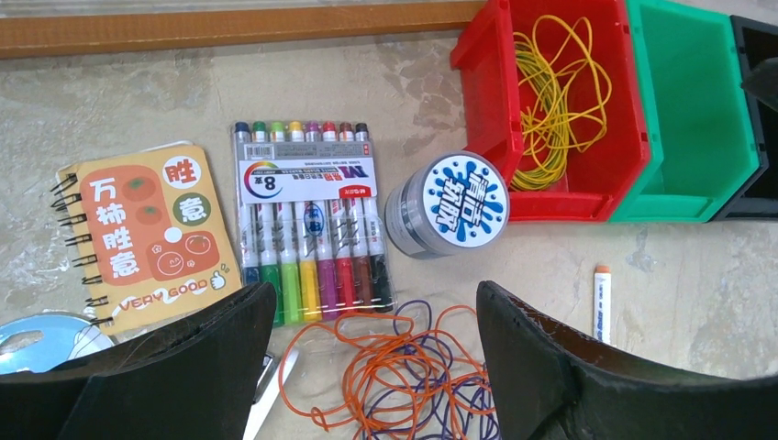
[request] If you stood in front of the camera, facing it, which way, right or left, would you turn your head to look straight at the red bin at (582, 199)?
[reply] left
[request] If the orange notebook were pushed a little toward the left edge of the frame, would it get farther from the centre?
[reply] yes
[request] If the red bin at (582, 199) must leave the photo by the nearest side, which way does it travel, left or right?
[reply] right
